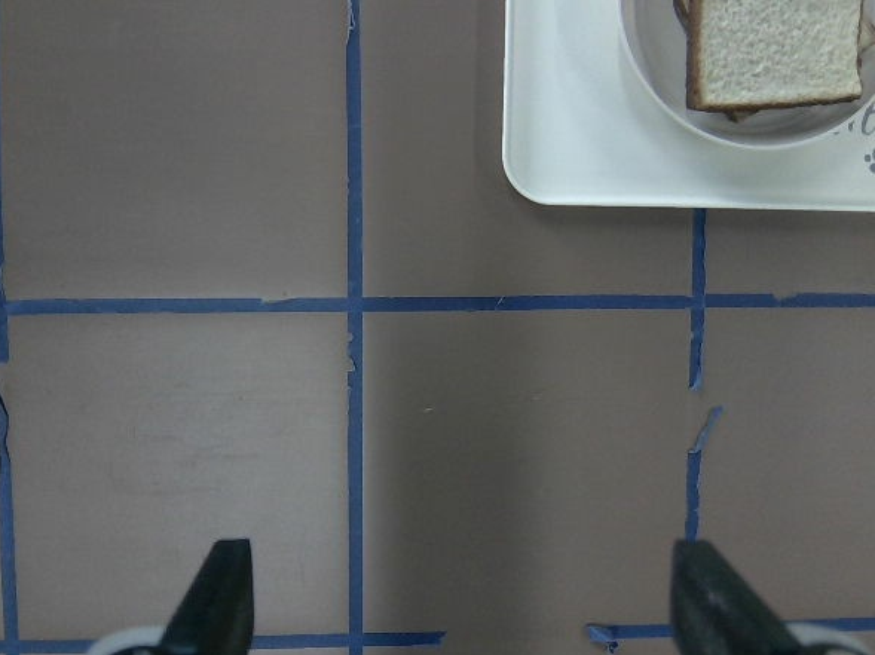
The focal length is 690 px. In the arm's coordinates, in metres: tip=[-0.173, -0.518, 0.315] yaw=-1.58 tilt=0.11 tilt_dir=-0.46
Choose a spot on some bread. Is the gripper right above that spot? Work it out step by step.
Bread: pixel (774, 14)
Where the gripper would land: (403, 387)
Error right in the picture ≈ 0.243 m
Error up in the picture ≈ 0.241 m
Picture right, in the arm's axes = (cos(yaw), sin(yaw)) = (cos(-1.58), sin(-1.58)) = (-0.009, -1.000)
Picture up, in the arm's axes = (-sin(yaw), cos(yaw)) = (1.000, -0.009)
Move = error right × picture right + error up × picture up = 0.243 × (-0.009, -1.000) + 0.241 × (1.000, -0.009) = (0.239, -0.245) m
Goal = tip + move = (-0.173, -0.518) + (0.239, -0.245) = (0.066, -0.763) m
Distance to move = √(0.239² + (-0.245)²) = 0.342 m
Lined up (within 0.02 m)? 0.342 ≥ 0.02, so no
